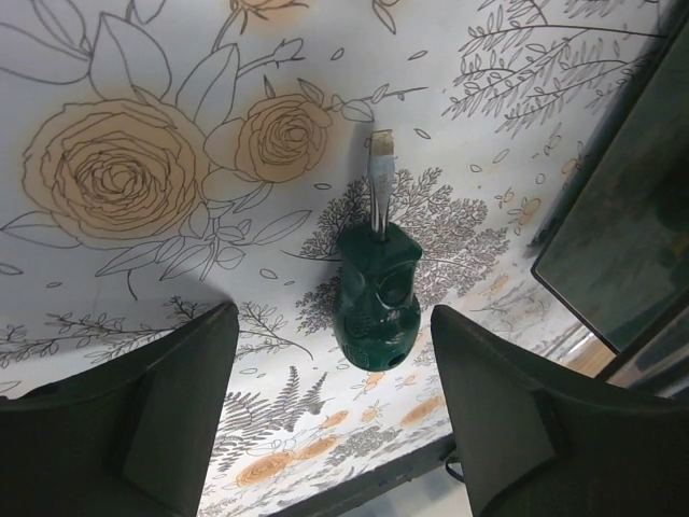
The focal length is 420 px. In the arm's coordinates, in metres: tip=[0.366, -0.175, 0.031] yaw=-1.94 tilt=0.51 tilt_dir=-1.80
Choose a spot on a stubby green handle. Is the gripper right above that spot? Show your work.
Stubby green handle: at (377, 311)
Going straight down, the gripper lands at: (309, 280)
Error right in the image ≈ 0.012 m
Error up in the image ≈ 0.004 m
Image right, in the arm's axes = (cos(yaw), sin(yaw)) = (cos(-1.94), sin(-1.94)) = (-0.361, -0.933)
Image up, in the arm's axes = (-sin(yaw), cos(yaw)) = (0.933, -0.361)
Move = error right * image right + error up * image up = 0.012 * (-0.361, -0.933) + 0.004 * (0.933, -0.361) = (-0.001, -0.013) m
Goal = tip + move = (0.366, -0.175) + (-0.001, -0.013) = (0.365, -0.188) m
Distance to move = sqrt((-0.001)^2 + (-0.013)^2) = 0.013 m
Lined up (within 0.02 m)? 0.013 < 0.02, so yes
